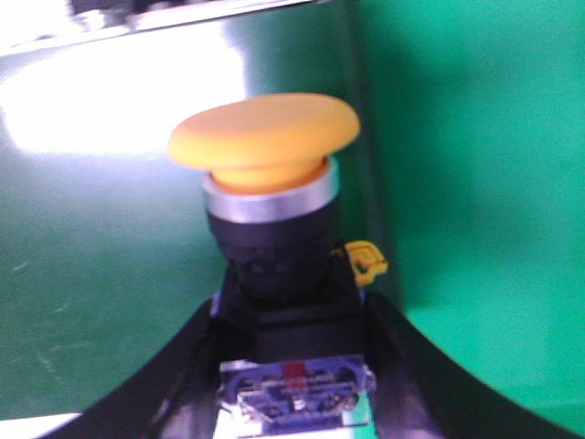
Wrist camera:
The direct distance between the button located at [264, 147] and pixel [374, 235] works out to 10.9 centimetres.
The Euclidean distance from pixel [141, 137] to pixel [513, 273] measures 17.7 centimetres.
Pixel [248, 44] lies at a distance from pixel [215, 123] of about 6.1 centimetres.
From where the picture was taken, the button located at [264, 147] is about 8.8 centimetres away.
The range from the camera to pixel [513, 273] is 21.5 centimetres.
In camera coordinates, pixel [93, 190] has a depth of 15.9 centimetres.
